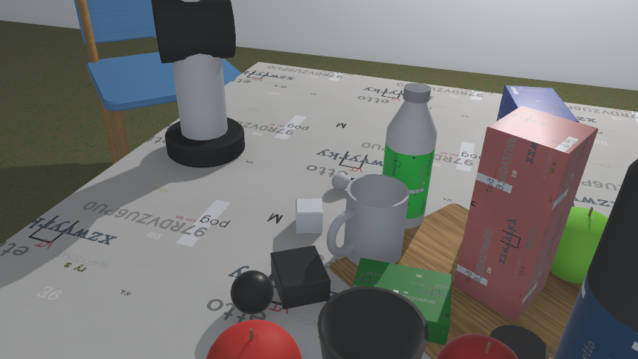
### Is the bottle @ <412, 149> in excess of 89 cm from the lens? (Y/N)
N.

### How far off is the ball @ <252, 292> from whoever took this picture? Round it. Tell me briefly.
It's roughly 48 cm from the lens.

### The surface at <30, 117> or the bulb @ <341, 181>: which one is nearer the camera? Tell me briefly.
Pretty sure it's the bulb @ <341, 181>.

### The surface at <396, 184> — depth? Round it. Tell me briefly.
57 cm or so.

